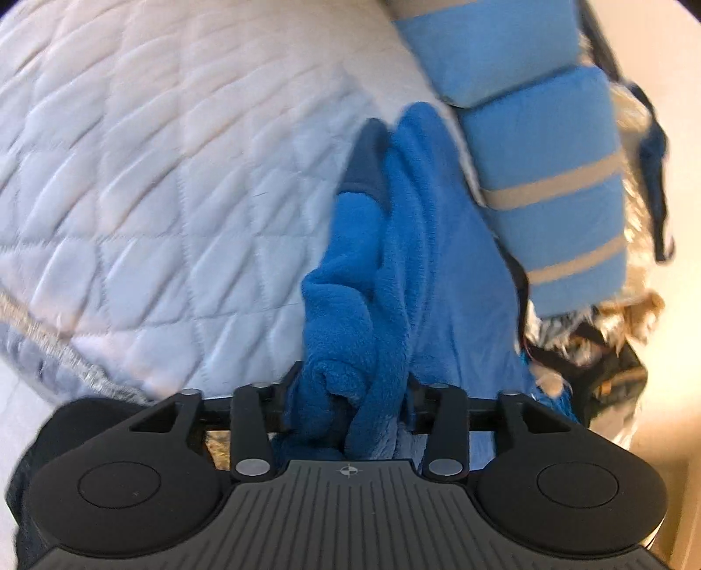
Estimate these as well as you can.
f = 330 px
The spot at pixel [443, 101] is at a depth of 43.8 centimetres.
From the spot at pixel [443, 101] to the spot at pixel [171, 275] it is 48.7 centimetres.
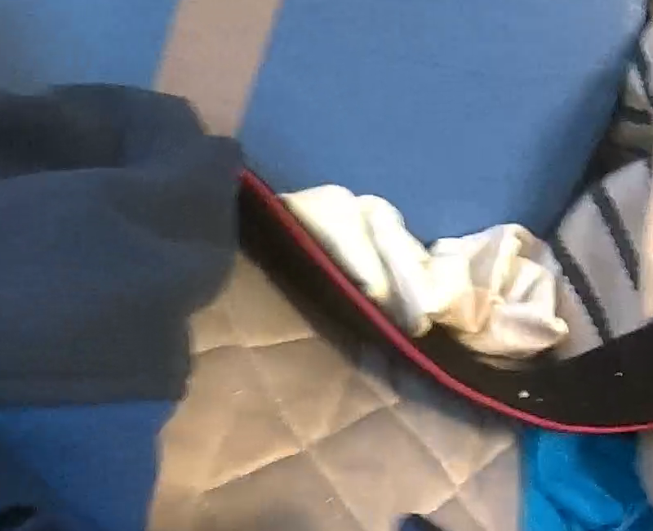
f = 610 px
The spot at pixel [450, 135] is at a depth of 27.3 centimetres.
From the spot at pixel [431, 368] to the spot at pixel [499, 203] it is 10.0 centimetres.
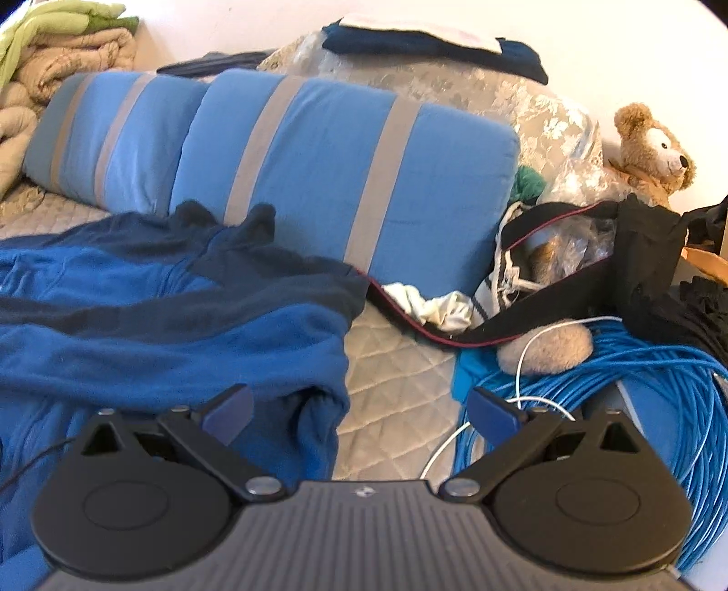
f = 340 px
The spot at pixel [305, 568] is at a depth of 3.8 centimetres.
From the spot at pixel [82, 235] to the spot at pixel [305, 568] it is 64.1 centimetres.
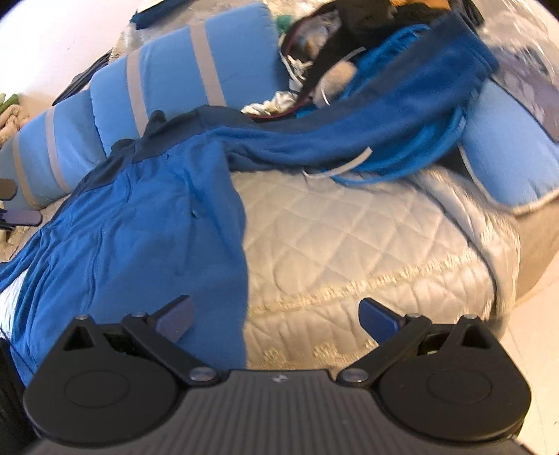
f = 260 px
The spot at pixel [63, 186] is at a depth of 66.7 centimetres.
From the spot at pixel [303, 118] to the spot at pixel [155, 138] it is 35.1 centimetres.
